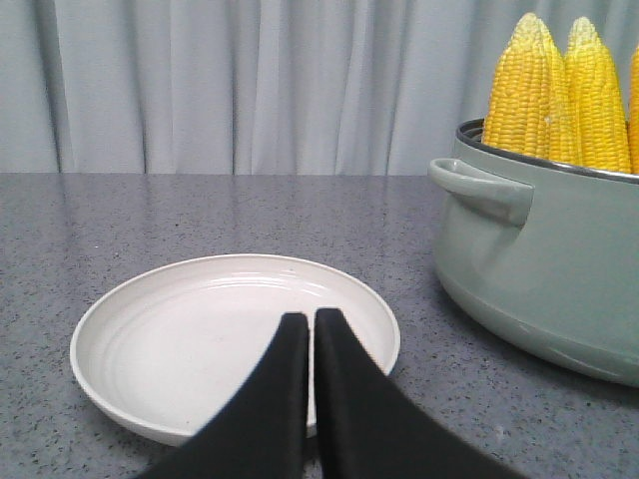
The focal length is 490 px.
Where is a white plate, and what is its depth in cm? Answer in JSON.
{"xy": [170, 343], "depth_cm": 32.3}
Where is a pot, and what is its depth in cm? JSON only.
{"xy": [537, 241], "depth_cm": 29.1}
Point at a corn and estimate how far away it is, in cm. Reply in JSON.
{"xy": [593, 80], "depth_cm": 40.8}
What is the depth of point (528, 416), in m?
0.28
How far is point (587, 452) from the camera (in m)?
0.26
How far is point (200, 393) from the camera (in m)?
0.28
